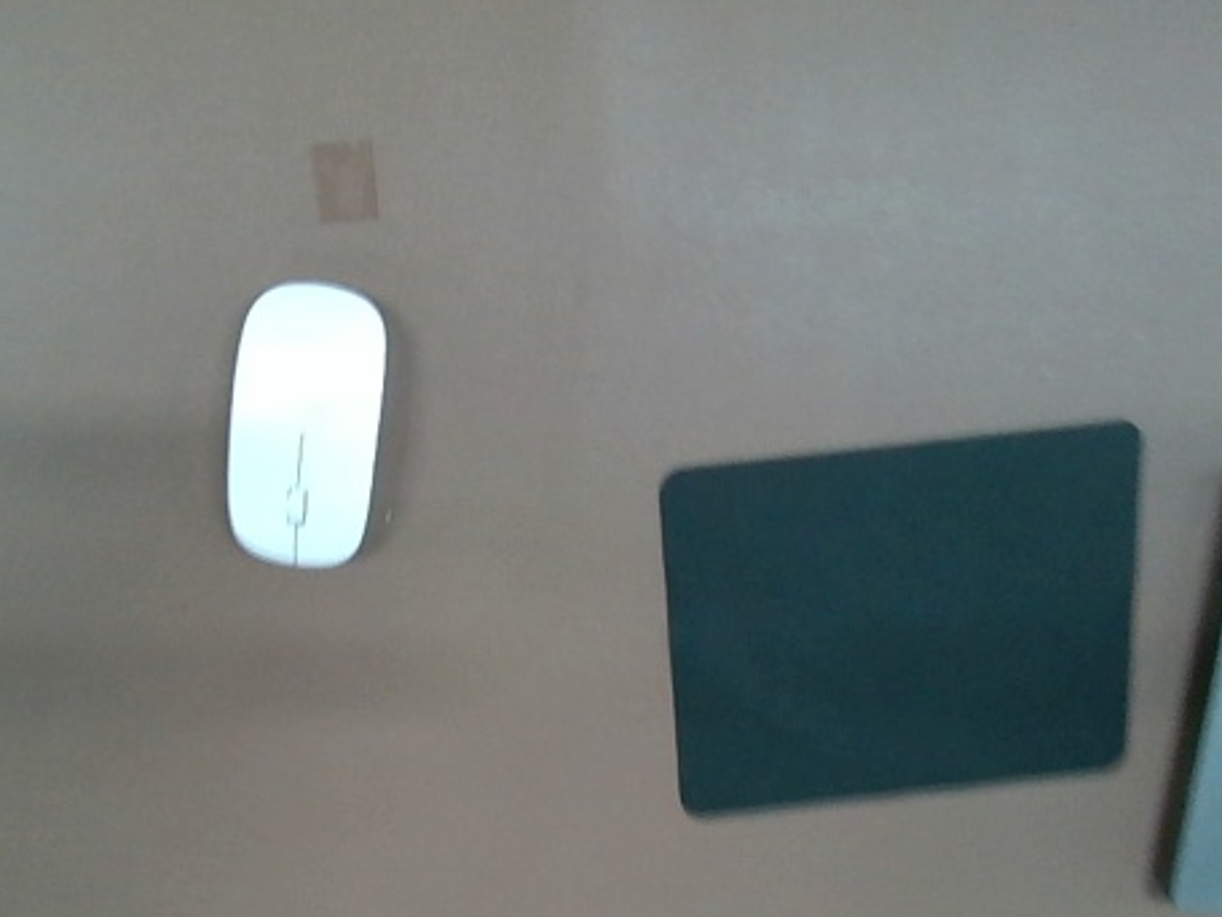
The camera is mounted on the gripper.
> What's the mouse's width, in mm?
approx. 59 millimetres
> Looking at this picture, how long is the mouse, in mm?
approx. 115 millimetres
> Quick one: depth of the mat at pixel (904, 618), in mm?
approx. 456 millimetres
